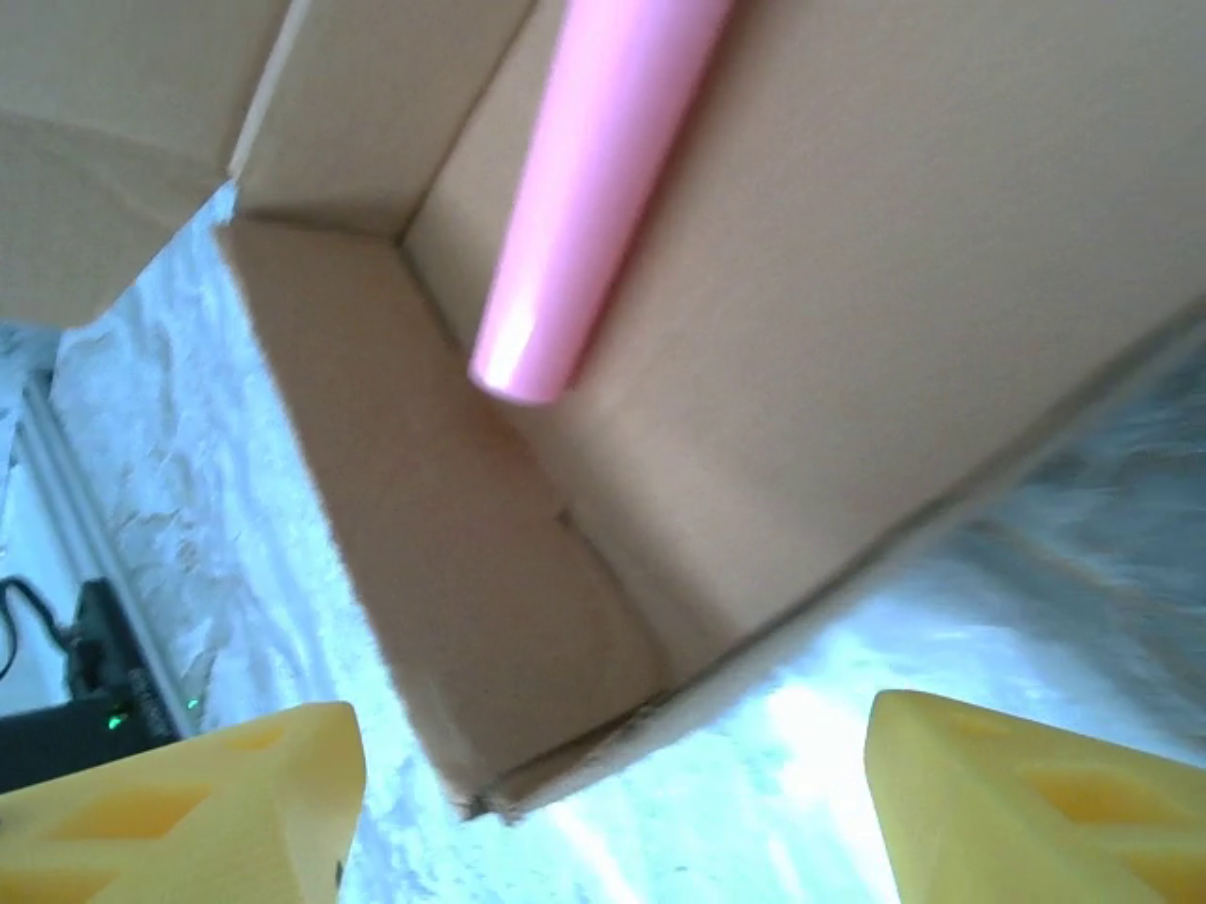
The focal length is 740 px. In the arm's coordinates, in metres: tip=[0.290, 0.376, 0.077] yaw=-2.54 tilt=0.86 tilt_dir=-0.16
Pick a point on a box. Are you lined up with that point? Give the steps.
Box: pixel (924, 234)
Spot straight below the gripper: (811, 663)
Offset right in the image ≈ 0.026 m
Offset up in the image ≈ 0.075 m
Image right, in the arm's axes = (cos(yaw), sin(yaw)) = (cos(-2.54), sin(-2.54)) = (-0.824, -0.566)
Image up, in the arm's axes = (-sin(yaw), cos(yaw)) = (0.566, -0.824)
Move = offset right * image right + offset up * image up = 0.026 * (-0.824, -0.566) + 0.075 * (0.566, -0.824) = (0.021, -0.077) m
Target = tip + move = (0.290, 0.376) + (0.021, -0.077) = (0.311, 0.299) m
Length of the move = sqrt(0.021^2 + (-0.077)^2) = 0.080 m
Lined up (within 0.02 m)? 0.080 >= 0.02, so no
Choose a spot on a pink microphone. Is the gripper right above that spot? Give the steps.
Pink microphone: pixel (630, 61)
Spot straight below the gripper: (811, 663)
Offset right in the image ≈ -0.010 m
Offset up in the image ≈ 0.106 m
Image right, in the arm's axes = (cos(yaw), sin(yaw)) = (cos(-2.54), sin(-2.54)) = (-0.824, -0.566)
Image up, in the arm's axes = (-sin(yaw), cos(yaw)) = (0.566, -0.824)
Move = offset right * image right + offset up * image up = -0.010 * (-0.824, -0.566) + 0.106 * (0.566, -0.824) = (0.068, -0.082) m
Target = tip + move = (0.290, 0.376) + (0.068, -0.082) = (0.358, 0.294) m
Length of the move = sqrt(0.068^2 + (-0.082)^2) = 0.107 m
Lined up (within 0.02 m)? 0.107 >= 0.02, so no
